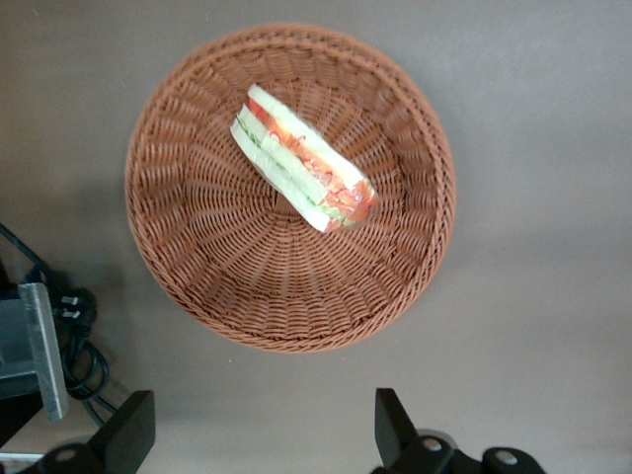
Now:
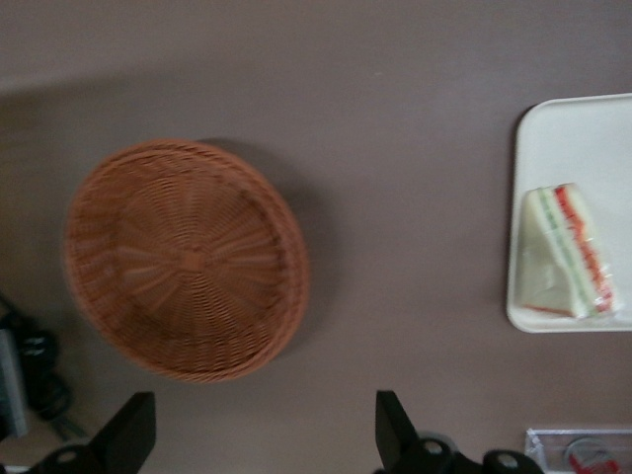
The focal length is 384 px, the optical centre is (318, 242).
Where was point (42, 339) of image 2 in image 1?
[77, 299]
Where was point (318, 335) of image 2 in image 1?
[430, 297]
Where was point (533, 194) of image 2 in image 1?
out of view
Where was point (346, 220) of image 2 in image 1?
[486, 154]
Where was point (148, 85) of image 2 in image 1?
out of view
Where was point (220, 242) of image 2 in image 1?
hidden
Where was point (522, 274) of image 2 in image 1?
out of view
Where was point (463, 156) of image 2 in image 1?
out of view
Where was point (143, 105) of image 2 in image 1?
out of view
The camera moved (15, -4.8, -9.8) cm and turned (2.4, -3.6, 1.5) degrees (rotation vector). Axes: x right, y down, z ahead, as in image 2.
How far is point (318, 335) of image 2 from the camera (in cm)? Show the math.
Same point in image 1: (430, 297)
Lens distortion: small
With the camera's turn undone = (430, 297) rotated by (-2.4, 3.6, -1.5) degrees = (459, 311)
Disparity in x = 459 − 318 = 141 px
Pixels from centre = 459 − 318 = 141 px
Depth = (focal length × move right − pixels from centre × move ahead) ÷ disparity = (384 × 15 − 141 × (-9.8)) ÷ 141 = (5760 − (-1381.8)) ÷ 141 = 7141.8 ÷ 141 = 50.7 cm
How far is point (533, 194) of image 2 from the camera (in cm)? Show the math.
Same point in image 1: out of view, so can't triangulate
Estimated depth ≈ 42.1 cm
